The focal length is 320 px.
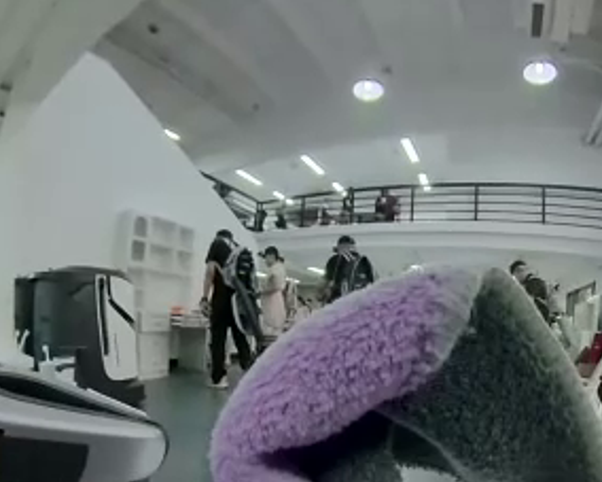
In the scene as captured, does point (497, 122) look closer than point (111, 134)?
No

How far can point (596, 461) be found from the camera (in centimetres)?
4.6

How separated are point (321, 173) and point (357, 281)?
170.20 inches

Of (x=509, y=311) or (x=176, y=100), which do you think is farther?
(x=176, y=100)

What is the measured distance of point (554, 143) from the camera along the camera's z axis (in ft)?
15.863

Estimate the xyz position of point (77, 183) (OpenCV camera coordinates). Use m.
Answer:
(-2.214, -0.701, 3.073)

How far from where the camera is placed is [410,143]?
603.0 cm

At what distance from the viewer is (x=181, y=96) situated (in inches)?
225.98

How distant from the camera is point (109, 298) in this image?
2.165 m

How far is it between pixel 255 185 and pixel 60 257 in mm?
4673

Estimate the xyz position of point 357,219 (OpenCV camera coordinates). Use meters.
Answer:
(1.095, -0.439, 6.479)

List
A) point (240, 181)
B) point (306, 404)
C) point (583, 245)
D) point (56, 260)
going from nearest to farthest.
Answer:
point (306, 404), point (56, 260), point (583, 245), point (240, 181)

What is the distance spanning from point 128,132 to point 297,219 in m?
3.913

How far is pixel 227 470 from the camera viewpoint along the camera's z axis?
0.056 metres

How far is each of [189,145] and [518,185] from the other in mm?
5704

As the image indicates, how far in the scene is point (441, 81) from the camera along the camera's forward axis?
16.673ft

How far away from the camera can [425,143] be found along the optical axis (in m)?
5.971
